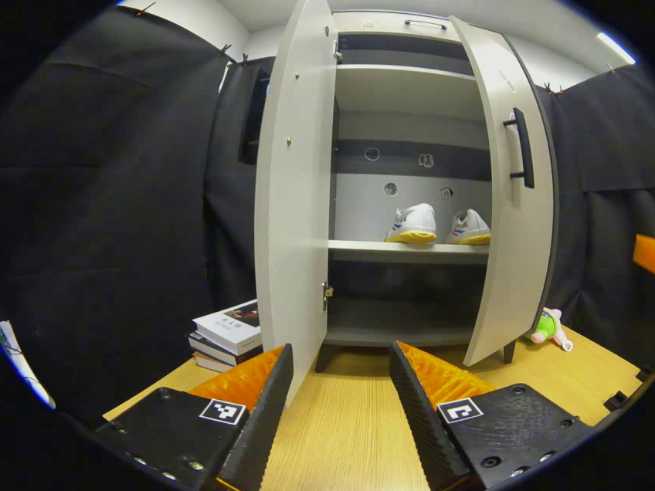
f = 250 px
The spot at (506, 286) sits 30.8 centimetres from the camera.
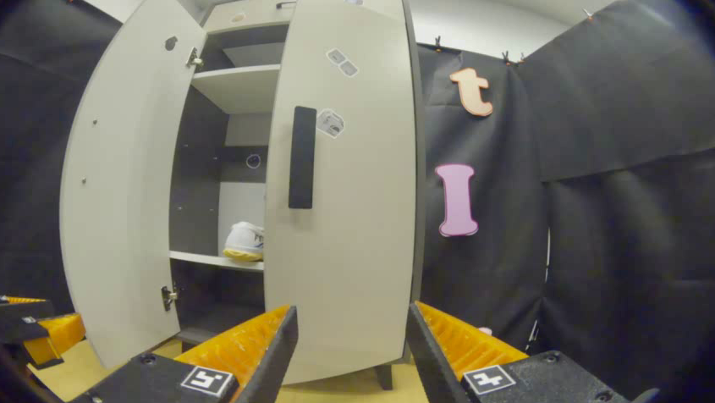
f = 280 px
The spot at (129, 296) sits 30.8 centimetres from the camera.
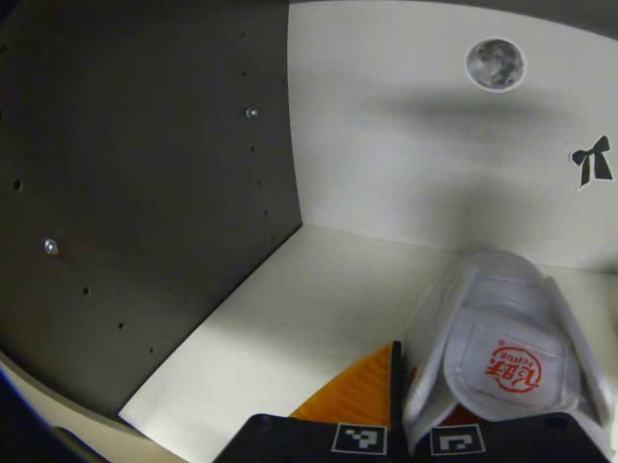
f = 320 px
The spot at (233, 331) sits 20.0 centimetres from the camera.
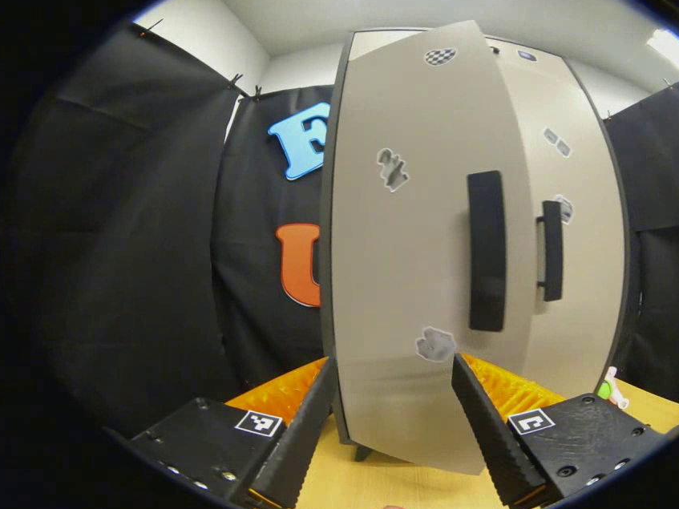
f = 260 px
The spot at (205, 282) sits 79.8 centimetres from the camera.
